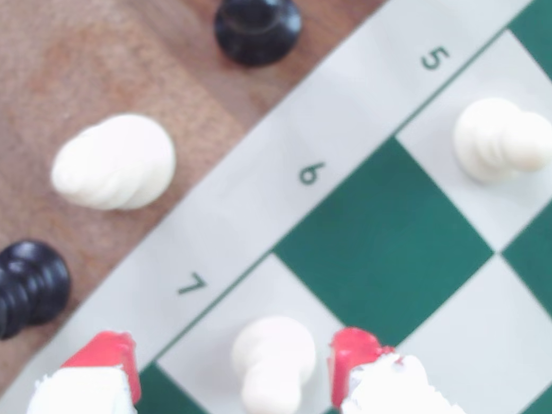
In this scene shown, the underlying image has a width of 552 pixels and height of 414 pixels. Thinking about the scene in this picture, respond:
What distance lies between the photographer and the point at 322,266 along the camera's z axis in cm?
14.4

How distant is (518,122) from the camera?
0.113 metres

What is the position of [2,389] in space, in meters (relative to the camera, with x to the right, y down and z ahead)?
(-0.071, 0.047, 0.150)

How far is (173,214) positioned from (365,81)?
0.051 m

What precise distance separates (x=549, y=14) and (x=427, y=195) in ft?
0.175

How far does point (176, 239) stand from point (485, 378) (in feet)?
0.263

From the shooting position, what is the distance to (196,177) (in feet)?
0.469

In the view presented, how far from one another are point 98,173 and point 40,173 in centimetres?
4.5

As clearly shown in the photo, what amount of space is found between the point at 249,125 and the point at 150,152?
0.078ft

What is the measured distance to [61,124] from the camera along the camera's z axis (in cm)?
14.2

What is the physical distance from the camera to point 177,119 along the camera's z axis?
0.141 metres

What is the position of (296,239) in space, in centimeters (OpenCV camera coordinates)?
(0.4, 0.7, 14.3)

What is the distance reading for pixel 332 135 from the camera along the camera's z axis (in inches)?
5.53

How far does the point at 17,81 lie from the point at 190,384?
0.269 ft

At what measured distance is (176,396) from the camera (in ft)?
0.486

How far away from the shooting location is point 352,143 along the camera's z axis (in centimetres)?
14.1

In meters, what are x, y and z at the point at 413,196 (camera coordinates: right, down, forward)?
(0.030, -0.002, 0.142)

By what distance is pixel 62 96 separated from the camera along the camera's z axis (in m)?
0.141
